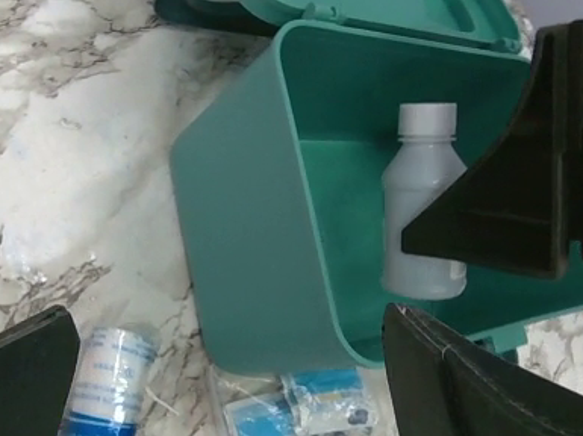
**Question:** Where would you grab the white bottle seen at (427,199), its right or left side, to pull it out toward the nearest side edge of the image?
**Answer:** right

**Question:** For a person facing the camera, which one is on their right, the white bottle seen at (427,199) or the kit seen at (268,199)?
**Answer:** the kit

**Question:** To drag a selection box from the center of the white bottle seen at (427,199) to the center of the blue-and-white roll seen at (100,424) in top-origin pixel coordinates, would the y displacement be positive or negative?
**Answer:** positive

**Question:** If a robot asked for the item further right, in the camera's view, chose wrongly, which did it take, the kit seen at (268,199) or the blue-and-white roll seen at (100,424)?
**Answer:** the blue-and-white roll

